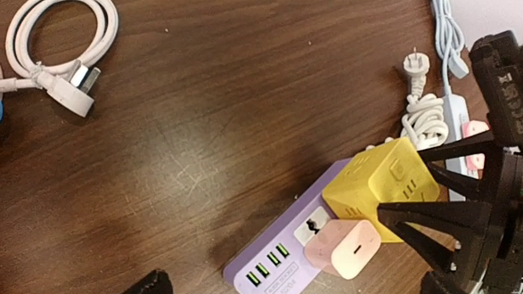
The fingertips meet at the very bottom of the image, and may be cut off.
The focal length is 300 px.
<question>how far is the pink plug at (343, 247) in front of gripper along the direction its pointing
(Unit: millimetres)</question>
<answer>81 mm.</answer>
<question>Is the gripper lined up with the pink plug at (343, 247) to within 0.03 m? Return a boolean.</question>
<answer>False</answer>
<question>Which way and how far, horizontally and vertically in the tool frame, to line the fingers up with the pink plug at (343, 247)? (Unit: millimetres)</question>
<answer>Right by 32 mm, then down by 61 mm.</answer>
